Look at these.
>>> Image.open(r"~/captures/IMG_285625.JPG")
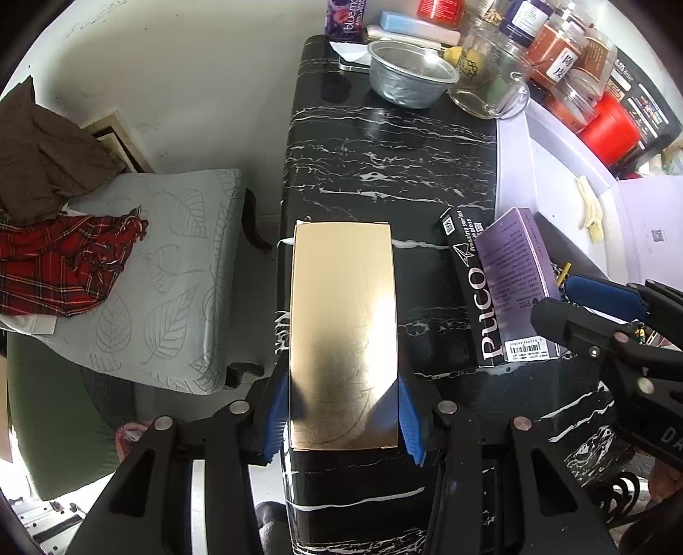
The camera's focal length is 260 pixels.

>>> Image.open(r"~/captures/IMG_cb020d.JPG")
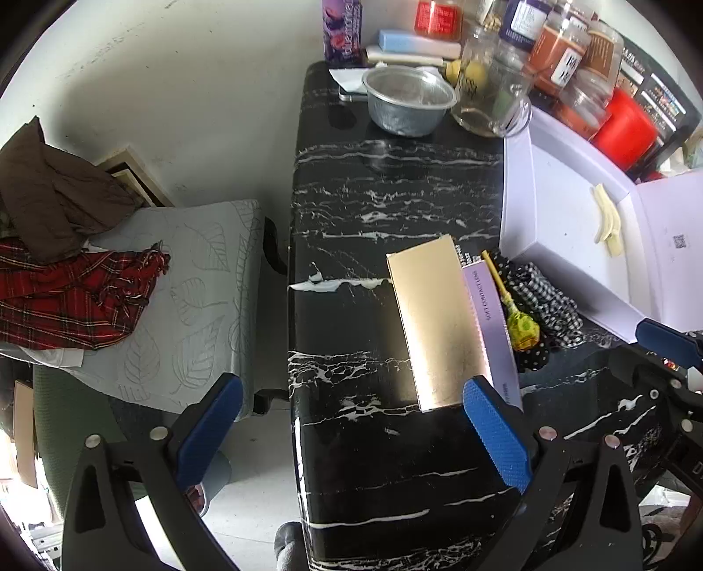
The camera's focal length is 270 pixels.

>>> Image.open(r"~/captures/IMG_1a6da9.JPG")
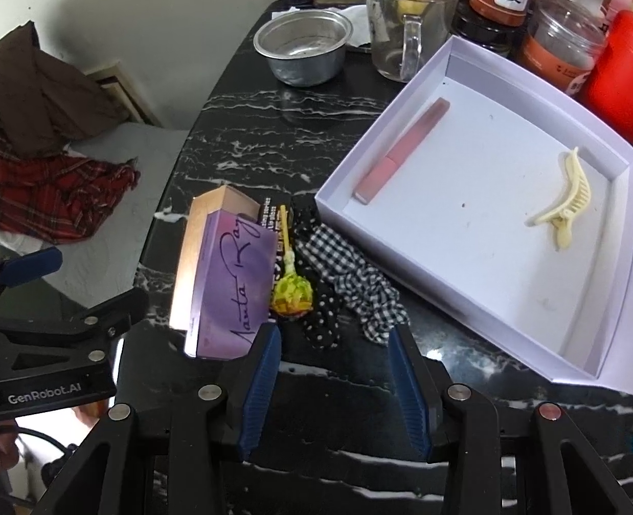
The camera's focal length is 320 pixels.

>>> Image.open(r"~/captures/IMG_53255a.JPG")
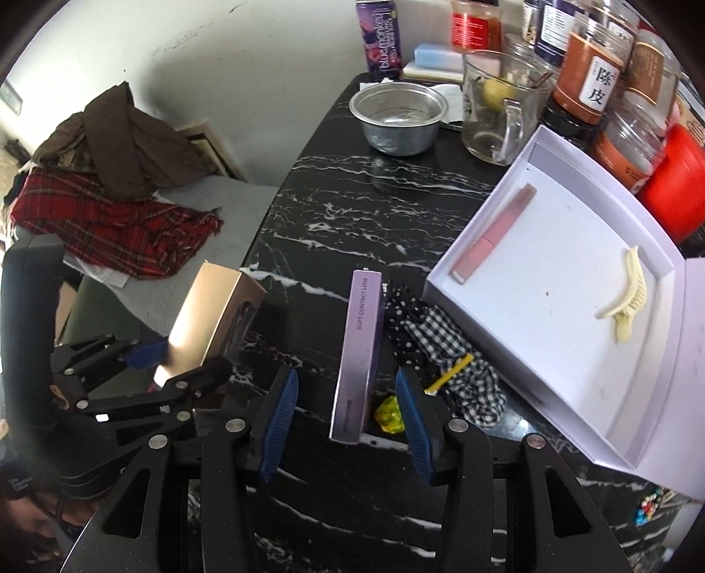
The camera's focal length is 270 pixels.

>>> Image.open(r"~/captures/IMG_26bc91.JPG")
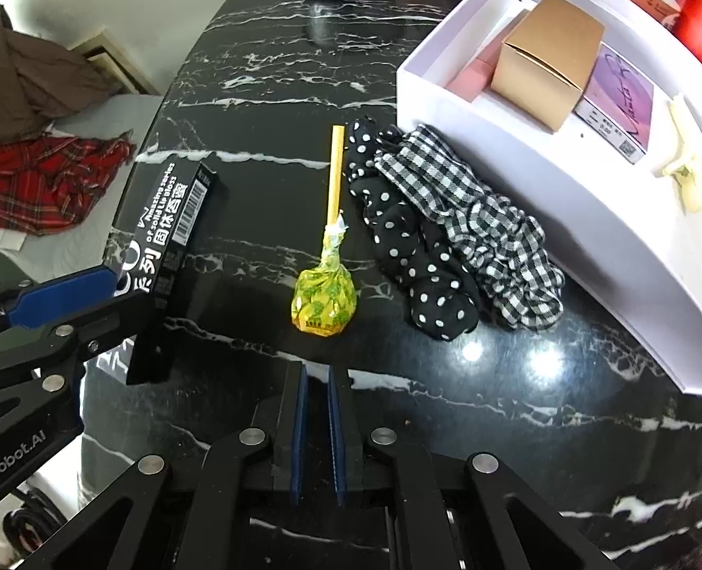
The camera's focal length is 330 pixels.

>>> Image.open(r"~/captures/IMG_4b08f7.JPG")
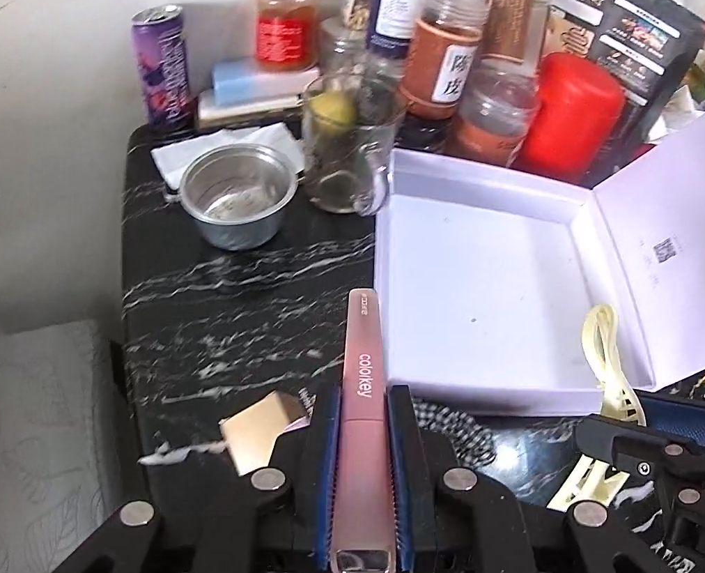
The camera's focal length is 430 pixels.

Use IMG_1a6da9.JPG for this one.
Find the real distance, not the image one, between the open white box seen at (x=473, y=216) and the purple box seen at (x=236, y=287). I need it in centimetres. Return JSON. {"value_cm": 18.4}
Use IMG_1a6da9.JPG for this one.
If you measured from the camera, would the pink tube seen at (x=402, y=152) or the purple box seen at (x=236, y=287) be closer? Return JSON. {"value": "purple box"}
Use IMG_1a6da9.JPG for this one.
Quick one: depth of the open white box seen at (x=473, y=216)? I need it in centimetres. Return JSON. {"value_cm": 22.6}
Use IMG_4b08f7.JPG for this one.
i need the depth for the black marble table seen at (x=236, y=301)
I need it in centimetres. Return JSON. {"value_cm": 33.6}
